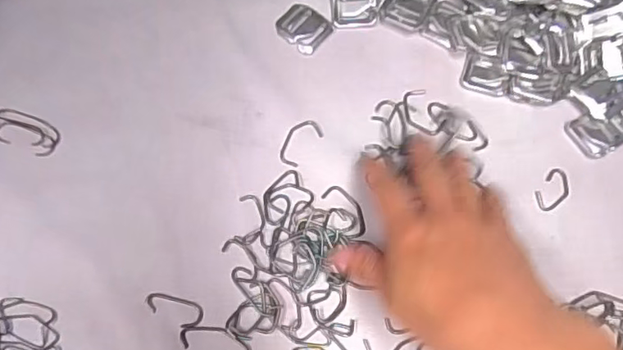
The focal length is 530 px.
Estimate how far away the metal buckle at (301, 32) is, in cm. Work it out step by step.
Edge pixels: (285, 12), (322, 42)
True size ≈ 3.4 cm
Size in the image = sqrt((322 - 285)^2 + (42 - 12)^2) = 48 px
Depth = focal length * true size / size in the image = 530 * 3.4 / 48 = 37.5 cm
